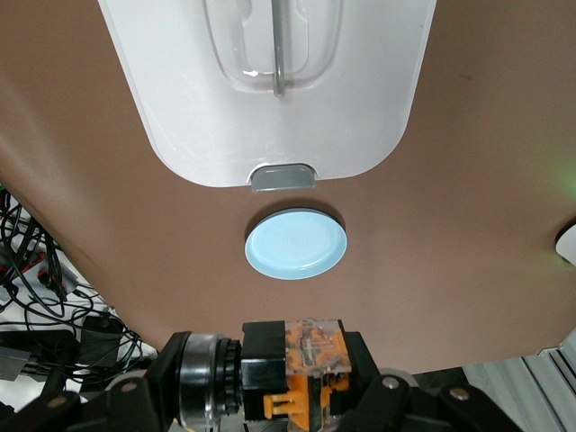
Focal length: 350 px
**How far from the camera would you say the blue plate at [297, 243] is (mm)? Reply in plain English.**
It's roughly 648 millimeters from the lens.

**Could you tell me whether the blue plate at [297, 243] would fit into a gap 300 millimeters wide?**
Yes.

